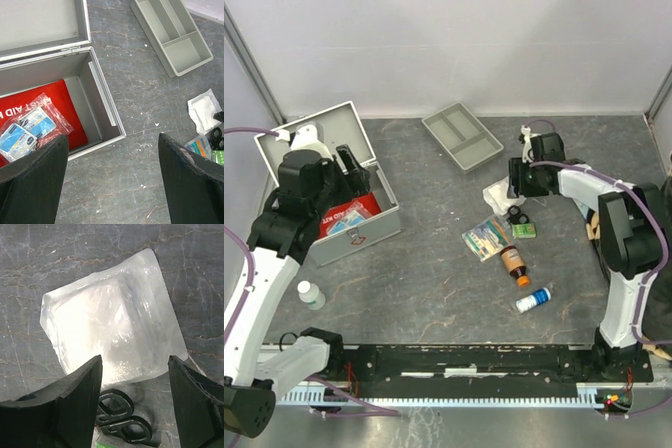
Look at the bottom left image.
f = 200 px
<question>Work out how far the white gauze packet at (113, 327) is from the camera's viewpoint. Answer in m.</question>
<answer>0.155m</answer>
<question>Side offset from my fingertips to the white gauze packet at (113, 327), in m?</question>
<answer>Left 0.017m</answer>
